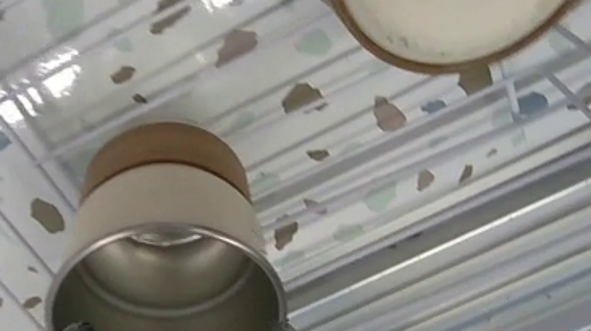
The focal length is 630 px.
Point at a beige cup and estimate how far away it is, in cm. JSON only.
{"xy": [168, 275], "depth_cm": 27.2}
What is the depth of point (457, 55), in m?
0.156
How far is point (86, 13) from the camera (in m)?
0.245
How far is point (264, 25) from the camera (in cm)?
25.5
